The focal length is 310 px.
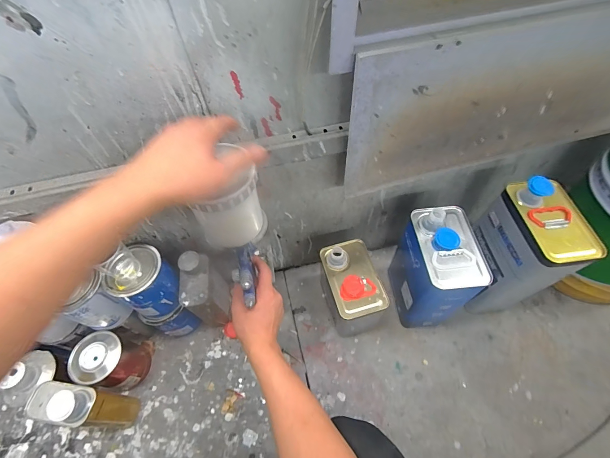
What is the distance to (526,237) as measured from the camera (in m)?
0.55

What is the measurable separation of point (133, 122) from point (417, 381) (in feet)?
2.42

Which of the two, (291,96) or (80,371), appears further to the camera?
(80,371)

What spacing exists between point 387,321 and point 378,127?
499 millimetres

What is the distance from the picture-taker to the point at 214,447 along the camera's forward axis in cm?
64.3

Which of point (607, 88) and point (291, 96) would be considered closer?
point (291, 96)

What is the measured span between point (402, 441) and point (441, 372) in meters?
0.17

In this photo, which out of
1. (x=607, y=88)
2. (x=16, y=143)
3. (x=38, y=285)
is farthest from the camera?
(x=607, y=88)

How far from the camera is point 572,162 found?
2.311ft

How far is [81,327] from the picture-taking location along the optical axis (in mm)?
673

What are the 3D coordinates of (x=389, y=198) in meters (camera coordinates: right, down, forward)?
(0.195, -0.069, 0.700)

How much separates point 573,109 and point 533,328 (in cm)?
50.1

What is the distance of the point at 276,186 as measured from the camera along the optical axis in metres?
0.57

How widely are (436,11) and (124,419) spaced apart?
944 millimetres

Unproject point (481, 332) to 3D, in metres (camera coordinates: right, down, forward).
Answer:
(0.427, 0.250, 0.739)

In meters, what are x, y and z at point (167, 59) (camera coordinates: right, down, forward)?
(-0.161, -0.199, 0.358)

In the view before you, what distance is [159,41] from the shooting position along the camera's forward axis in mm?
342

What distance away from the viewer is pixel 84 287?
0.56 m

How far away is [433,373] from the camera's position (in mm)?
689

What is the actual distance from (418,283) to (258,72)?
18.34 inches

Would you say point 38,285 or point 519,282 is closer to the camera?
point 38,285

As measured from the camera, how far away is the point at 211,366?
2.377ft

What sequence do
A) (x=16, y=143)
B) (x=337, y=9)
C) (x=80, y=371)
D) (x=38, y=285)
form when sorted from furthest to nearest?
(x=80, y=371), (x=16, y=143), (x=337, y=9), (x=38, y=285)
